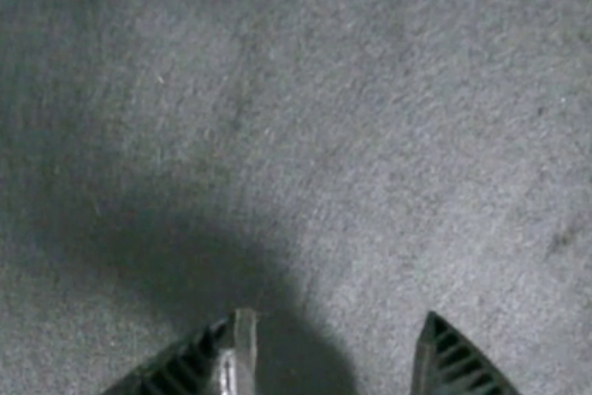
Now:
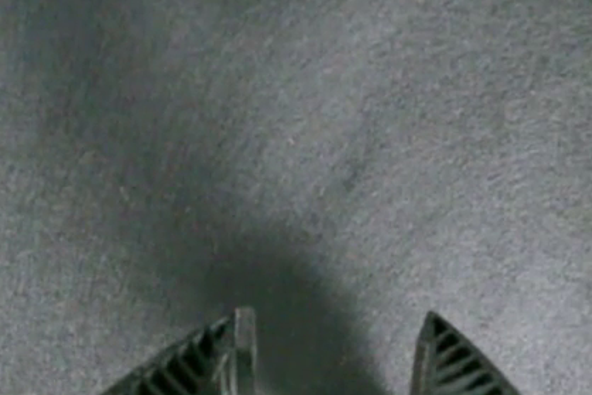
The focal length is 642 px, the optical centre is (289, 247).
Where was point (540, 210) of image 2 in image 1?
[456, 132]
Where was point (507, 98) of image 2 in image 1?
[405, 3]
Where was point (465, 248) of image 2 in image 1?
[376, 183]
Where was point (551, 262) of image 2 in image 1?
[475, 189]
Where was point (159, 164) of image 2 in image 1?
[14, 121]
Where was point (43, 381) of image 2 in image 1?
out of view
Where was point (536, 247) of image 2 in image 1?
[456, 174]
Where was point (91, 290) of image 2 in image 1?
out of view
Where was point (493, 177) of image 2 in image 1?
[399, 99]
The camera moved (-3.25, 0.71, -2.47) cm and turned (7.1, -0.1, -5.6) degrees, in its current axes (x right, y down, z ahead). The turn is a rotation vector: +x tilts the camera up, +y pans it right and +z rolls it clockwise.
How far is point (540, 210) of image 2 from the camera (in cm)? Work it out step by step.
Match in image 1: (456, 132)
Lens distortion: small
Without the rotation = (456, 132) rotated by (-7.1, 0.1, 5.6) degrees = (462, 229)
Parallax in x = 462 - 540 = -78 px
Pixels from centre = 462 - 289 = 173 px
Depth = (focal length * move right - pixels from centre * move ahead) / parallax = (642 * (-3.25) - 173 * (-2.47)) / (-78) = (-2086.5 - (-427.31)) / (-78) = -1659.19 / (-78) = 21.3 cm
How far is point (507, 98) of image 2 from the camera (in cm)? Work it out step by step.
Match in image 1: (405, 3)
Lens distortion: small
Without the rotation = (405, 3) rotated by (-7.1, 0.1, 5.6) degrees = (420, 102)
Parallax in x = 420 - 507 = -87 px
Pixels from centre = 420 - 289 = 131 px
Depth = (focal length * move right - pixels from centre * move ahead) / parallax = (642 * (-3.25) - 131 * (-2.47)) / (-87) = (-2086.5 - (-323.57)) / (-87) = -1762.93 / (-87) = 20.3 cm
